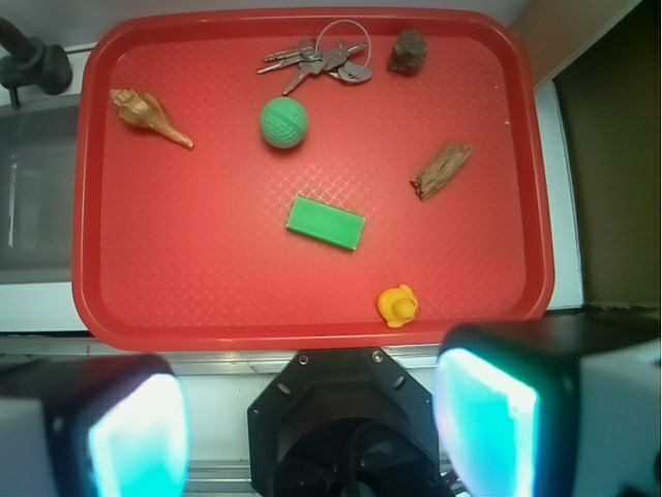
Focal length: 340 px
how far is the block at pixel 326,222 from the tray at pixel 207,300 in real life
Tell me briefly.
Straight line: 4.7 inches.

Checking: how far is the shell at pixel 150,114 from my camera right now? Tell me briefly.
About 11.0 inches.

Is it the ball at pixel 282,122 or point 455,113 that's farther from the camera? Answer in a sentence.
That's point 455,113.

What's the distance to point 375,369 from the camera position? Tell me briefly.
Approximately 10.1 inches.

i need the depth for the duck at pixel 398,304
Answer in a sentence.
It's 10.8 inches away.

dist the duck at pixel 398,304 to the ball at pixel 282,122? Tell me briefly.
Just about 6.7 inches.

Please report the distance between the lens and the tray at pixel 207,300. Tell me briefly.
11.3 inches or so.

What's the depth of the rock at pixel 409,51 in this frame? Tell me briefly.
Maybe 10.9 inches.

